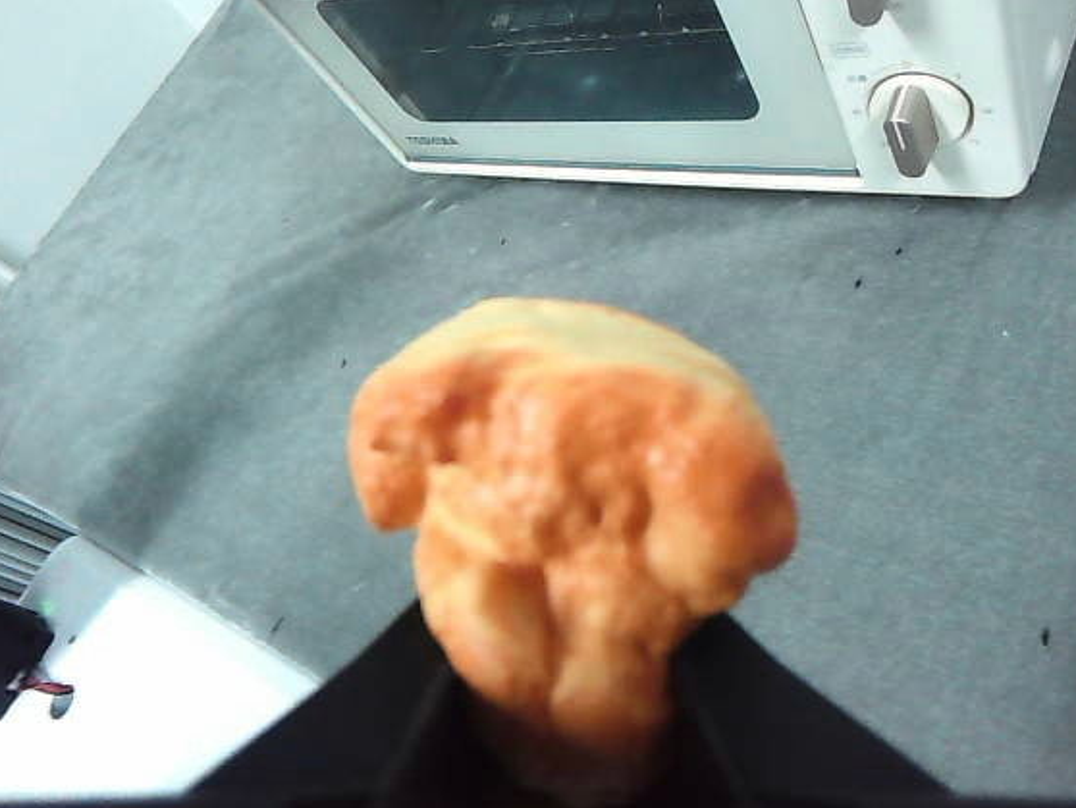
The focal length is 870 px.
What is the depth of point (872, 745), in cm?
7.2
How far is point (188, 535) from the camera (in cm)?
51.6
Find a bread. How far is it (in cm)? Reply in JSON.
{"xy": [573, 508], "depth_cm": 8.1}
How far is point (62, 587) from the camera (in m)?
0.548
